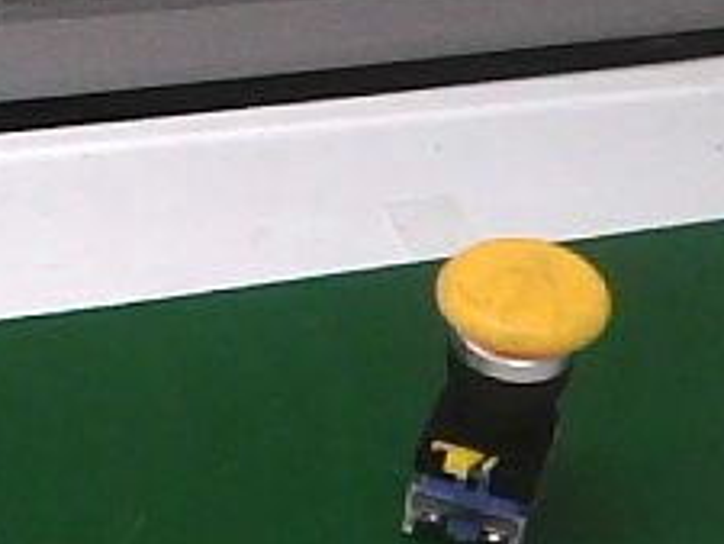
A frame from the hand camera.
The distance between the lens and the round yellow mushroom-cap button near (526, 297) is 35 cm.
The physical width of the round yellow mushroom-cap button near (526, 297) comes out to 4 cm.
